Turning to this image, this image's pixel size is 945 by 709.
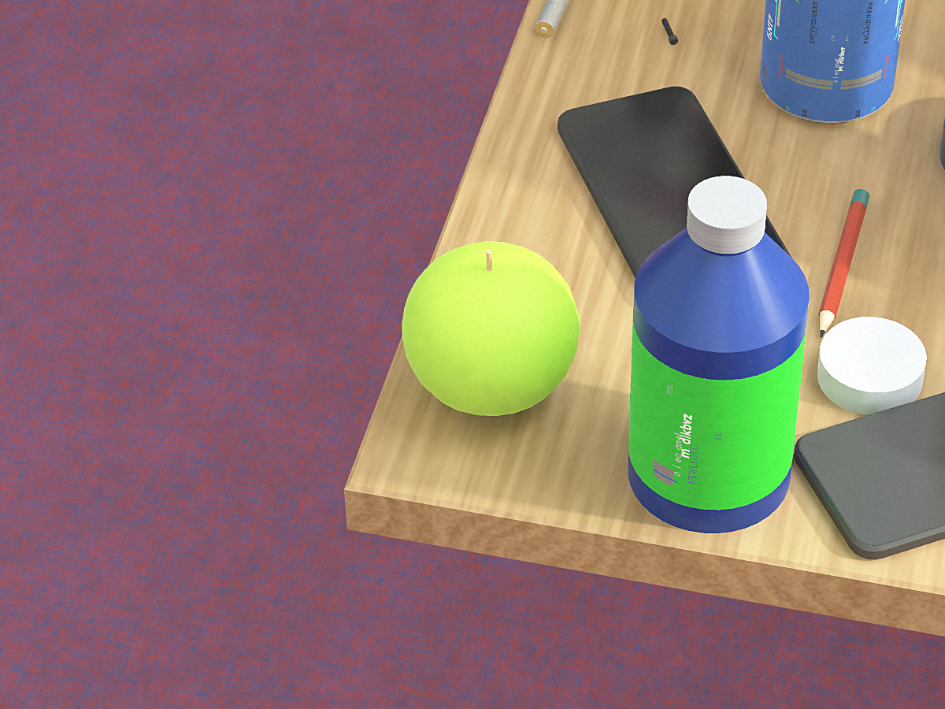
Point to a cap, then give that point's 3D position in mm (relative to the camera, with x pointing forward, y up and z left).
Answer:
(871, 365), at (1098, -5, -173)

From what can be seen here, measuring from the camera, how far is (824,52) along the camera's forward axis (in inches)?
47.16

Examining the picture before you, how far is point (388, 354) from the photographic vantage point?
2079 millimetres

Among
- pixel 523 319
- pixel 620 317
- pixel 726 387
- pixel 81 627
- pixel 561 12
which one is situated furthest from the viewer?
pixel 81 627

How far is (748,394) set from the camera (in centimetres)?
99.4

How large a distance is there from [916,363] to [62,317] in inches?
45.34

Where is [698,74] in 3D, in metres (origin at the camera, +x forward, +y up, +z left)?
(1.262, 0.140, -0.113)

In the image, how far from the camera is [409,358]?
3.546ft

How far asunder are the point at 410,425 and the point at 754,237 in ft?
0.671

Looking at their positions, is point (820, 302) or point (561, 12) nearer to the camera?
point (820, 302)

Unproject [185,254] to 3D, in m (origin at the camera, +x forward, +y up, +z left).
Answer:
(2.168, 0.085, 0.246)

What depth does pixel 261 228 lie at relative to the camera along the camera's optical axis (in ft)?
7.181

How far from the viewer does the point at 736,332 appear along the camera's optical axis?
97.4 cm

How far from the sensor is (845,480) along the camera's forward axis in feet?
3.479

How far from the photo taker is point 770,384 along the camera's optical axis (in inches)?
39.21

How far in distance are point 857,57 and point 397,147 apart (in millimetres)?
1090

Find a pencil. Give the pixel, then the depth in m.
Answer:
(843, 259), 1.155 m

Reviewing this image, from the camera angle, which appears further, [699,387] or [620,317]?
[620,317]

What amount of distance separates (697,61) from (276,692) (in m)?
0.738
